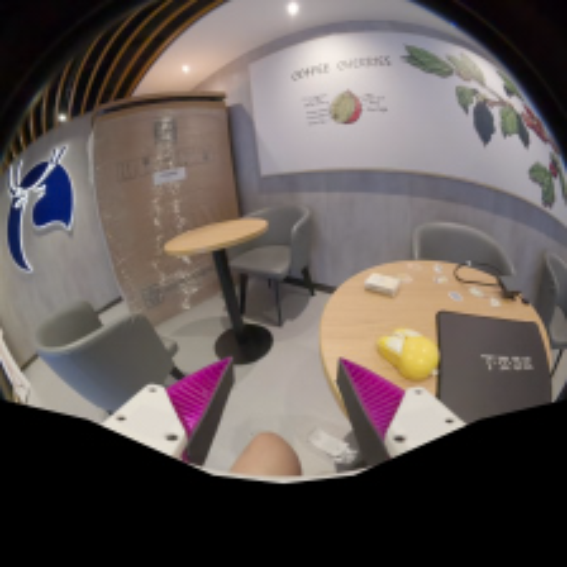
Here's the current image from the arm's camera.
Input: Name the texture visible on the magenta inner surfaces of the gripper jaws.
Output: Ridged lines
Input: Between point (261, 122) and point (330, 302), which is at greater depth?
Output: Point (261, 122)
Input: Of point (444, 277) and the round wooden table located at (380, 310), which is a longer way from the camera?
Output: Point (444, 277)
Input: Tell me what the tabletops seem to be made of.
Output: The tabletops seem to be made of light-coloured wood.
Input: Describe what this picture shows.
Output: A fisheye view from between two magenta-lined gripper jaws shows a café-like seating area with round tables, grey chairs, a yellow object beside a dark flat item, and a wall panel about coffee cherries.
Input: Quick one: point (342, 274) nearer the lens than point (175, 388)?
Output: No
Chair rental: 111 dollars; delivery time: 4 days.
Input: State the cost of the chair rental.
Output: The chair rental costs 111 dollars.
